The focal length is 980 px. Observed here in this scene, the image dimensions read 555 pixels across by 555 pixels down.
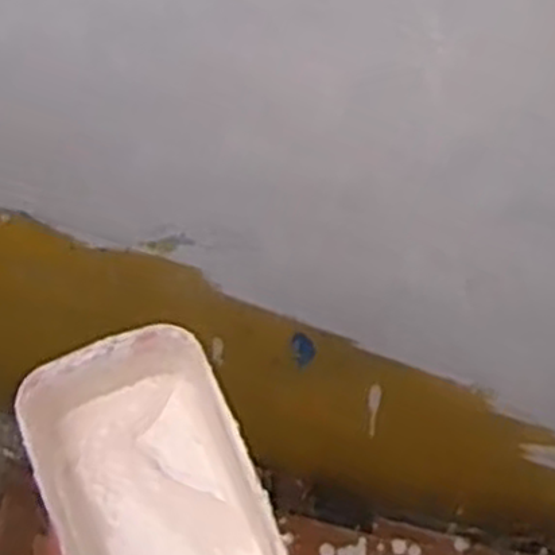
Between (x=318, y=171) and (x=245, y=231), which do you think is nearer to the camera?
(x=318, y=171)

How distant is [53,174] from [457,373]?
1.515ft

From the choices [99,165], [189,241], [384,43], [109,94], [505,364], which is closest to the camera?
[384,43]

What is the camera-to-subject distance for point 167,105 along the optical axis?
0.68 m

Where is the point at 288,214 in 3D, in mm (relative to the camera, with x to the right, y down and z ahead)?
(9, -51, 801)

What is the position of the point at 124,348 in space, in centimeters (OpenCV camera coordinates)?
(-8.7, 4.0, 55.5)

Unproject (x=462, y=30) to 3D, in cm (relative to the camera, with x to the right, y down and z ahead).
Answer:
(10.3, -13.7, 56.1)

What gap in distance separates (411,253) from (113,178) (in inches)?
10.19

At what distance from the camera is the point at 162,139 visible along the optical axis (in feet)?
2.33

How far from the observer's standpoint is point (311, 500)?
151.6cm

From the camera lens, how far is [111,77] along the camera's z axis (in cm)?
66.6

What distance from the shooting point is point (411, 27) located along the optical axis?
1.862 feet

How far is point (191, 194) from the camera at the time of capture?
2.595 feet

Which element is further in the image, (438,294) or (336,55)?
(438,294)

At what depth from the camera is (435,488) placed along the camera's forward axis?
1.45m

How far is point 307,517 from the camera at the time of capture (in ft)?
4.94

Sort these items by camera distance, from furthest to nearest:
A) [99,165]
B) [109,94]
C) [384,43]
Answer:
[99,165]
[109,94]
[384,43]

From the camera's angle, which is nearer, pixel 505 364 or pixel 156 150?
pixel 156 150

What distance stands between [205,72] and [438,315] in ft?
1.30

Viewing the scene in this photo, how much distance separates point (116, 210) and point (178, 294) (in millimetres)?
207

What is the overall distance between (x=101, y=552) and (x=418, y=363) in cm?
52.8

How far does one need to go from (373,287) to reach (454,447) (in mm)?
564

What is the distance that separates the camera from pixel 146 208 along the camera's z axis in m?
0.84
